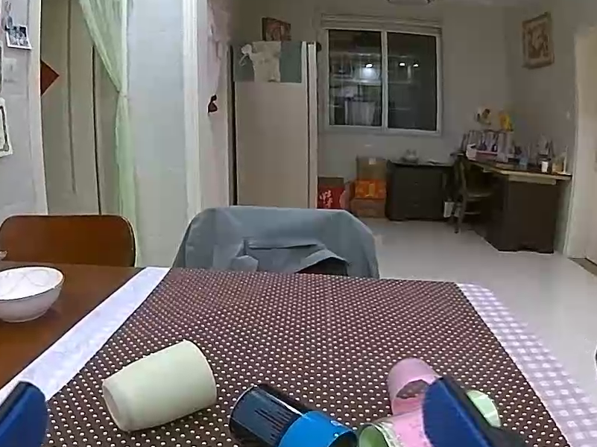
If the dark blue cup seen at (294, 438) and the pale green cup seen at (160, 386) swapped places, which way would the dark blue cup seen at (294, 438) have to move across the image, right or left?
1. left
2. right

1. left

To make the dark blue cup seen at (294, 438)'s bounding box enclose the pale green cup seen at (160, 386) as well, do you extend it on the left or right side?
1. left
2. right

1. left

